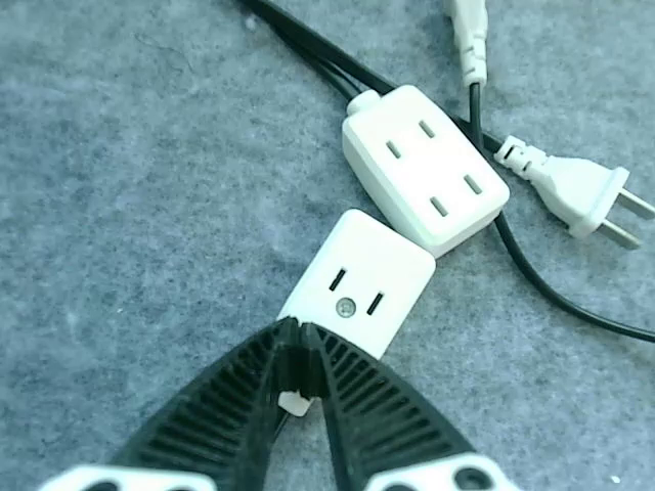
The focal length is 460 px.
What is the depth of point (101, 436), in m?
0.125
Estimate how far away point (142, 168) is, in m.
0.141
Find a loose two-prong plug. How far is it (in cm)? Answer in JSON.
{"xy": [573, 193], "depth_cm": 14.1}
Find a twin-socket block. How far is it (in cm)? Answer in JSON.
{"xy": [425, 165], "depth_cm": 12.8}
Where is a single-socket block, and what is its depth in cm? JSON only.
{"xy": [358, 281], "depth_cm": 11.6}
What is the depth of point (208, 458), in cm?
7.9
